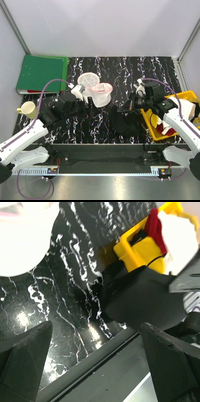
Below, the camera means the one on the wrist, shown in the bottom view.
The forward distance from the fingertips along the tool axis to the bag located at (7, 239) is 148 millimeters.
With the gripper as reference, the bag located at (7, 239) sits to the left.
